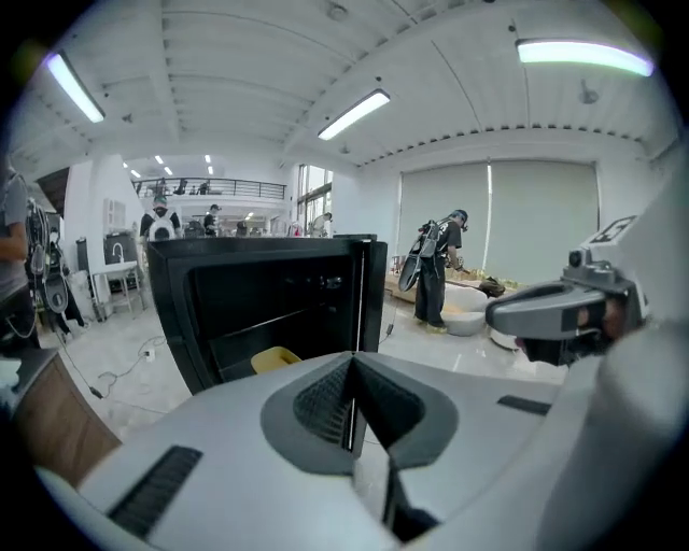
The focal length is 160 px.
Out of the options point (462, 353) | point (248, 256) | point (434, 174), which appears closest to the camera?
point (248, 256)

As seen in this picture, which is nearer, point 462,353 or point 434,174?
point 462,353

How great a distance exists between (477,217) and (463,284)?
44.73 inches

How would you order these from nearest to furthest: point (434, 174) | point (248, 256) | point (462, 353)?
point (248, 256) < point (462, 353) < point (434, 174)

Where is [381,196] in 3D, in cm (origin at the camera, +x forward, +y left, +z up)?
(335.9, -77.7, 174.4)

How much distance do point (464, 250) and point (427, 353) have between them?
1.943 m

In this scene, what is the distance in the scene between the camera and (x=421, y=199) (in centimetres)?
284.0

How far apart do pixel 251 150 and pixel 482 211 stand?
4138 mm

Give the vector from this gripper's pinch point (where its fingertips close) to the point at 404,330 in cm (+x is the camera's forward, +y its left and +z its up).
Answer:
(180.3, -71.5, -65.5)

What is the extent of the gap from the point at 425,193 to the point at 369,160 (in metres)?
1.558

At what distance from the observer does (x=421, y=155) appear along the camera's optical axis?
242.1cm

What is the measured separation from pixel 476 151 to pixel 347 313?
3278mm

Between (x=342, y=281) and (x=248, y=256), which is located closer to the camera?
(x=248, y=256)

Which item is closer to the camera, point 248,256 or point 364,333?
point 248,256

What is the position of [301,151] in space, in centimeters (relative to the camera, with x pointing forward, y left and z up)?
(274.2, 89.7, 248.9)

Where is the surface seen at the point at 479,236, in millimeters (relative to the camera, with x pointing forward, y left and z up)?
(2178, -2167, 629)

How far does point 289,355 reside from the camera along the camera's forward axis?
17.77 inches

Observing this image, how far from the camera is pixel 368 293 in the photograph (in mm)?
369

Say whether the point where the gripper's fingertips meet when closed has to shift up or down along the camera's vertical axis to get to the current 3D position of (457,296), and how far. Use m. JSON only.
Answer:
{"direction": "down", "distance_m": 0.271}

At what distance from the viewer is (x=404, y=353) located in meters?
1.486

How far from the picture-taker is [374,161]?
3.281 metres

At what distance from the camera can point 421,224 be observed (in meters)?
2.923

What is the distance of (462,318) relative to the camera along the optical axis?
1.680 m

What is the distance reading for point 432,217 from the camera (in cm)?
273.9

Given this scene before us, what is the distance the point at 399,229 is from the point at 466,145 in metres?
2.005

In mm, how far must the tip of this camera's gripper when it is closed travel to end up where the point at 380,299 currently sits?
293

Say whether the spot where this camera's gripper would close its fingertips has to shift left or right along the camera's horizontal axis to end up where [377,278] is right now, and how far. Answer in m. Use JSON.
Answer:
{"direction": "right", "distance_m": 0.063}
